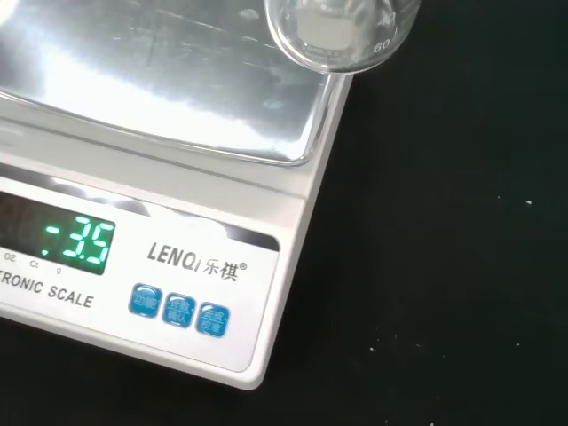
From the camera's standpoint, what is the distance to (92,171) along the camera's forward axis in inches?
10.11

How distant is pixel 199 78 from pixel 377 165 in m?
0.124

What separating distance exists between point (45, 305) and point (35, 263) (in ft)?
0.067

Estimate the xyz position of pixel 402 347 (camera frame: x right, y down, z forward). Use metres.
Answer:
(0.060, 0.070, 0.283)

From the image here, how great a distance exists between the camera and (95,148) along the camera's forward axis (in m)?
0.262

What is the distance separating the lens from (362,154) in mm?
335

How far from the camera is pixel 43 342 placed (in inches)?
10.91

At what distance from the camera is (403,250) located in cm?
30.7

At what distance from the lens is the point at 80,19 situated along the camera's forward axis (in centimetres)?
27.9

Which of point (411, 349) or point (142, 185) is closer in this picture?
point (142, 185)

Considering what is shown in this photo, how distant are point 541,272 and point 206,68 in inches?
8.36

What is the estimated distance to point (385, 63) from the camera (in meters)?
0.368

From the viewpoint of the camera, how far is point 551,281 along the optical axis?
302mm

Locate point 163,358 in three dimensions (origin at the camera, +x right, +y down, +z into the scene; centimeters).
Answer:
(-5.5, 6.6, 24.6)

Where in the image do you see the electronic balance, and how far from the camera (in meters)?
(292,221), 0.247 meters

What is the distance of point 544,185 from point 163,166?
0.739 feet

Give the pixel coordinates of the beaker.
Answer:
(343, 30)

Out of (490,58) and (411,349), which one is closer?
(411,349)
